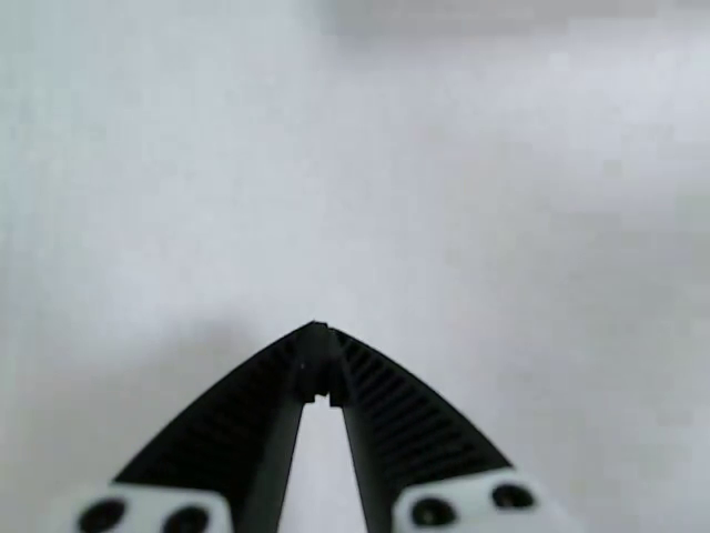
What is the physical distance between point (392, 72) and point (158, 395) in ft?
0.478

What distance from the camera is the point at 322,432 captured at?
0.515ft

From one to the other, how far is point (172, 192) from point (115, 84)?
0.055 m

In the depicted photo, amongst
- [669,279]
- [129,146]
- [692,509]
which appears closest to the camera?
[692,509]

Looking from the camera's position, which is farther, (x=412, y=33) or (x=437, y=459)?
(x=412, y=33)

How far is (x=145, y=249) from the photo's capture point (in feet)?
0.587

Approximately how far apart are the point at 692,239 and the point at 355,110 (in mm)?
128

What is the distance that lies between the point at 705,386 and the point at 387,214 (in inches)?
4.54

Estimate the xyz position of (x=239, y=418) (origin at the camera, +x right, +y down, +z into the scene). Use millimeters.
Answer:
(-22, 29, 97)

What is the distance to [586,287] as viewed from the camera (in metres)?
0.169

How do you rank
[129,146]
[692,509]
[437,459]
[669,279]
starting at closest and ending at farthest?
[437,459] < [692,509] < [669,279] < [129,146]

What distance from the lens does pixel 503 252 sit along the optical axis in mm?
173

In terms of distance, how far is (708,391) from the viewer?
0.514 feet

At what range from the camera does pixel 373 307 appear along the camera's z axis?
169mm

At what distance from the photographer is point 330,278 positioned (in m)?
0.173

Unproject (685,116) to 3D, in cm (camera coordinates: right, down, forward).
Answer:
(12.3, -5.6, 18.7)

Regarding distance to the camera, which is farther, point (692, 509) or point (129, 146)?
point (129, 146)

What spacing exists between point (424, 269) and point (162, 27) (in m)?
0.148

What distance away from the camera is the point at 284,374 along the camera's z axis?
112mm

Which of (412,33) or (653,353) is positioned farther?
(412,33)

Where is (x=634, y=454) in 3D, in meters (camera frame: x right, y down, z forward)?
(0.084, 0.057, 0.152)

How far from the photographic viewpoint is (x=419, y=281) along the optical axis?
171 mm
